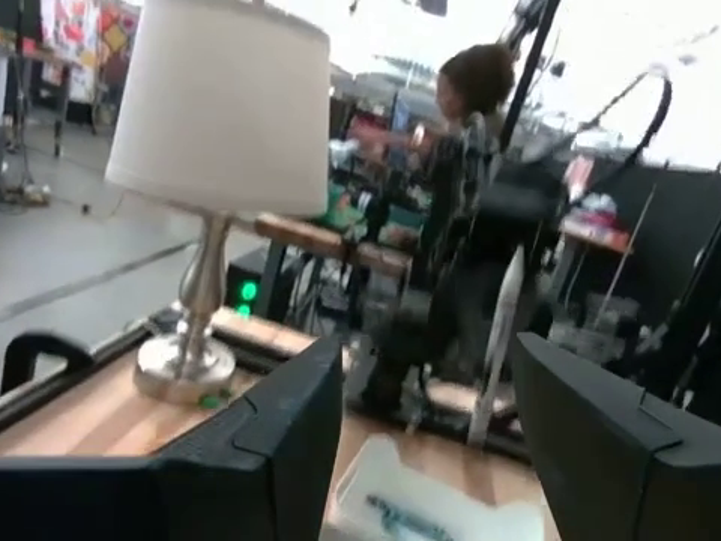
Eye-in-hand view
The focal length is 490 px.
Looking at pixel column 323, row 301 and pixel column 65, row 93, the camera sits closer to pixel column 323, row 301.
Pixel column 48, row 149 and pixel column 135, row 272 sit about 3.14 m from each other.
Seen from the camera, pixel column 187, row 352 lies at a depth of 0.66 m.
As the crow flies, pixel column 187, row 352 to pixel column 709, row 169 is 4.09 m.
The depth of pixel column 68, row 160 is 5.36 m.
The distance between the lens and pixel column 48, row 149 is 5.38 m.
